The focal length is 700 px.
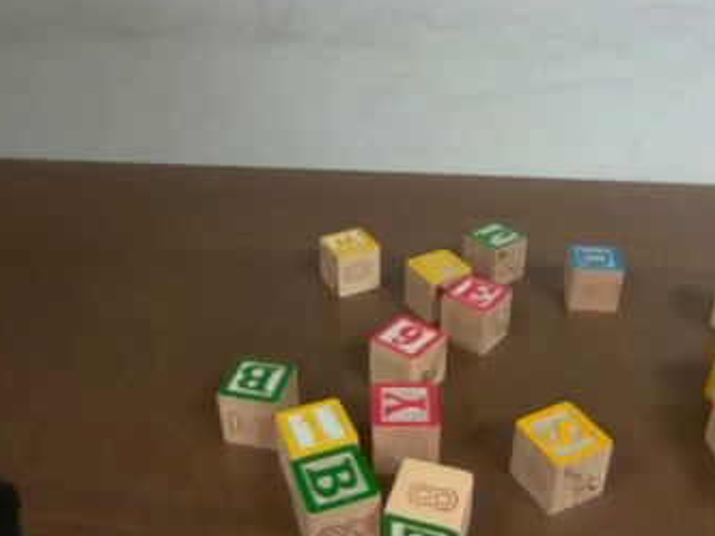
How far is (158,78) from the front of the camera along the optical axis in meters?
0.614

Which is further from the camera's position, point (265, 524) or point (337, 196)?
point (337, 196)

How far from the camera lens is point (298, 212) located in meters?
0.566

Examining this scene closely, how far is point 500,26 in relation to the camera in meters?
0.551

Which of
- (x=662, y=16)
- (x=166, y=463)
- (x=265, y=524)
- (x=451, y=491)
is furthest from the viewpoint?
(x=662, y=16)

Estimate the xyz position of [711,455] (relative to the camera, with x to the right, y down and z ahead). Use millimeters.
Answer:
(169, 89, 332)

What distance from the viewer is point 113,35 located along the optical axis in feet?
1.964

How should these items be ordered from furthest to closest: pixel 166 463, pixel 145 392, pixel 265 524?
pixel 145 392 > pixel 166 463 > pixel 265 524

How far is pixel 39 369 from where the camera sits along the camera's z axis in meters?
0.399

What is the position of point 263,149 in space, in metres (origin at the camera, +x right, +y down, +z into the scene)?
(-0.085, -0.108, 0.638)

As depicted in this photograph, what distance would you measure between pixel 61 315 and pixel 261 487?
0.205m

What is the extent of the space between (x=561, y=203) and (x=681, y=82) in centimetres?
13.4

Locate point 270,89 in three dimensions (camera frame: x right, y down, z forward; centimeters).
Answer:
(-7.6, -15.5, 60.5)

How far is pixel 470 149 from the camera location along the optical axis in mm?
610

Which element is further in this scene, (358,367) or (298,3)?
(298,3)

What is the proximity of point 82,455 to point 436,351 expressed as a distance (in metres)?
0.182

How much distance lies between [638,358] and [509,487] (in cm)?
13.0

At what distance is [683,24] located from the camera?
531 mm

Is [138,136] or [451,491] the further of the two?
[138,136]

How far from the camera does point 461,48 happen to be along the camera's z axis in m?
0.564

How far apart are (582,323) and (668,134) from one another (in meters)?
0.242

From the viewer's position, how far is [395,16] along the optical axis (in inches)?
21.99

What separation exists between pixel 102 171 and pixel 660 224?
488 millimetres
